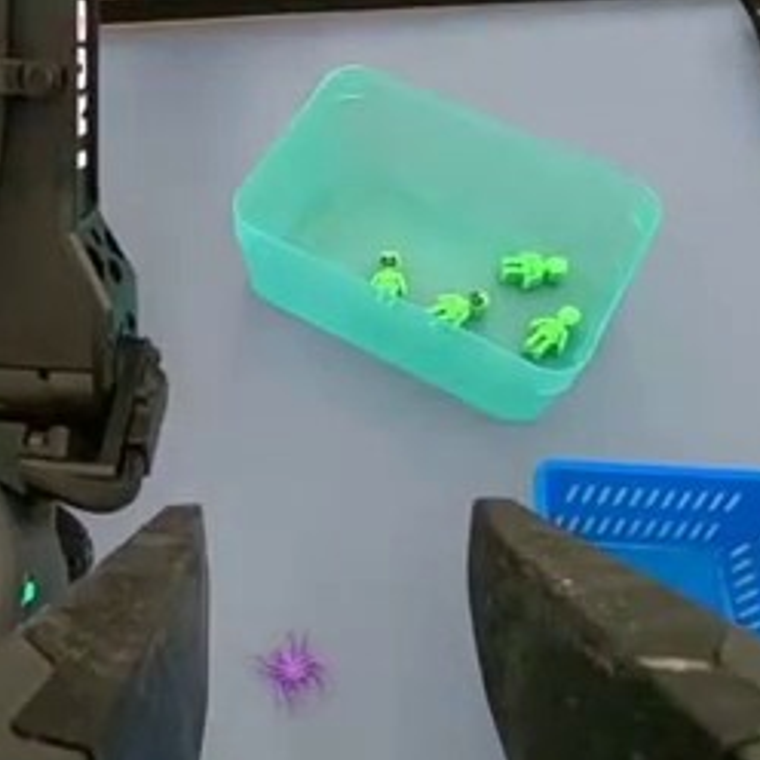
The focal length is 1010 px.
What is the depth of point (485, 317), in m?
0.53
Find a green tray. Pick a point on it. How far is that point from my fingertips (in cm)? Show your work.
Where the fingertips would meet: pixel (343, 562), depth ≈ 10.9 cm
Green tray: pixel (458, 289), depth ≈ 54.1 cm
Forward = object depth - fingertip depth = 54.1 - 10.9 = 43.2 cm
Right of the fingertips ≈ 10.4 cm
Down from the fingertips ≈ -7.3 cm
Straight-line distance = √(forward² + right² + down²) = √(43.2² + 10.4² + (-7.3)²) = 45.0 cm
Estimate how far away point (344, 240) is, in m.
0.56
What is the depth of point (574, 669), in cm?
7.9
